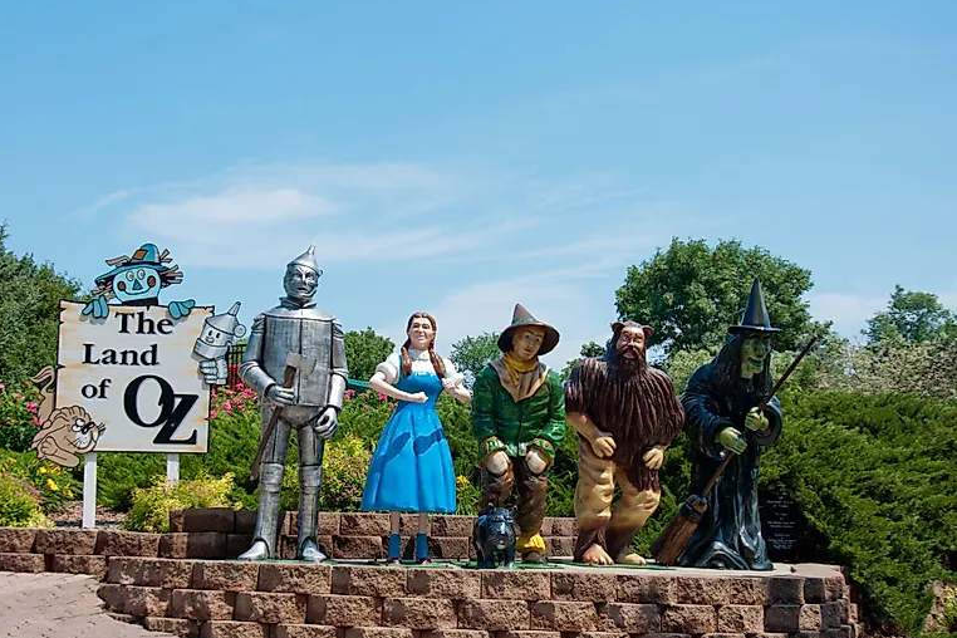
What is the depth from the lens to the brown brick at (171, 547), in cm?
849.2
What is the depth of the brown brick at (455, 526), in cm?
928.9
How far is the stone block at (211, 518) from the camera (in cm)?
849.2
